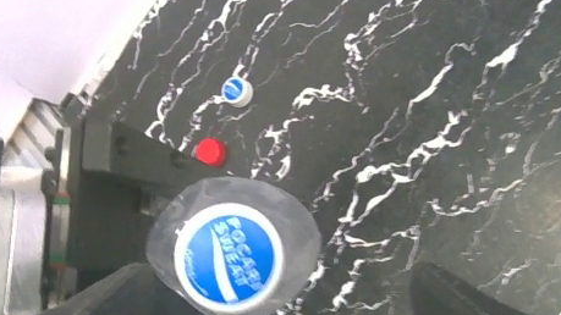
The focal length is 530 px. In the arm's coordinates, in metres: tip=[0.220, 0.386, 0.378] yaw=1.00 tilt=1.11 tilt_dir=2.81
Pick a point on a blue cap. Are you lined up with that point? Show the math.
Blue cap: pixel (227, 255)
Where the gripper would land if lowered straight down: (281, 273)
Error right in the image ≈ -0.007 m
Error up in the image ≈ 0.004 m
Image right, in the arm's axes = (cos(yaw), sin(yaw)) = (cos(1.00), sin(1.00)) = (0.540, 0.841)
Image up, in the arm's axes = (-sin(yaw), cos(yaw)) = (-0.841, 0.540)
Move = error right × image right + error up × image up = -0.007 × (0.540, 0.841) + 0.004 × (-0.841, 0.540) = (-0.007, -0.004) m
Target = tip + move = (0.220, 0.386) + (-0.007, -0.004) = (0.213, 0.382) m
Length of the move = √((-0.007)² + (-0.004)²) = 0.008 m
Lined up (within 0.02 m)? 0.008 < 0.02, so yes
